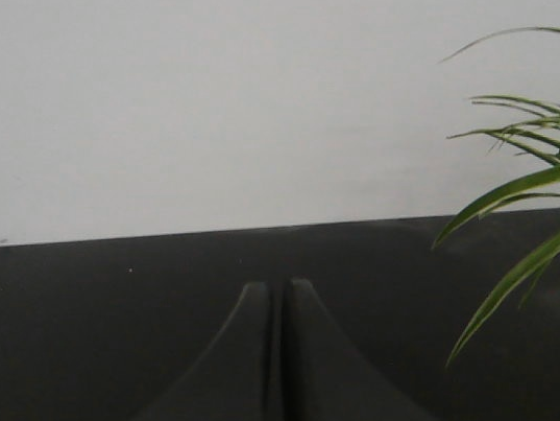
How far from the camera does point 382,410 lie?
0.072 meters

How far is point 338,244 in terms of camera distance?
80.7 cm

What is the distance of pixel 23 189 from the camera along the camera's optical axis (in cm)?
81.8

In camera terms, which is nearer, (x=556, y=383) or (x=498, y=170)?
(x=556, y=383)

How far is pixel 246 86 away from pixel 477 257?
0.431m

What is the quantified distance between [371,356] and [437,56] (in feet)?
1.649

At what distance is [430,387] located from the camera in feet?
1.663

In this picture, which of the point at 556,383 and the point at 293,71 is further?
the point at 293,71

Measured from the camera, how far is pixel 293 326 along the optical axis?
96mm

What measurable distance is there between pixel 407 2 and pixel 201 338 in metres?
0.569

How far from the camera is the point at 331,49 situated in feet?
2.579

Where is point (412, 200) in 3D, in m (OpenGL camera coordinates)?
(0.235, 0.019, -0.914)

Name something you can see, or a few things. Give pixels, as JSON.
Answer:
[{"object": "plant", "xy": [537, 191]}]

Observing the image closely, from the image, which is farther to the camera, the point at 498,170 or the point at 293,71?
the point at 498,170

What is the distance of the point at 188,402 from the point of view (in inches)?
2.86

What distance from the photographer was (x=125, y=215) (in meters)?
0.853

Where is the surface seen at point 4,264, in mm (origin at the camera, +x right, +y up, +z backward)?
(-410, -81, -777)

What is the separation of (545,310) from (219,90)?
0.537 meters
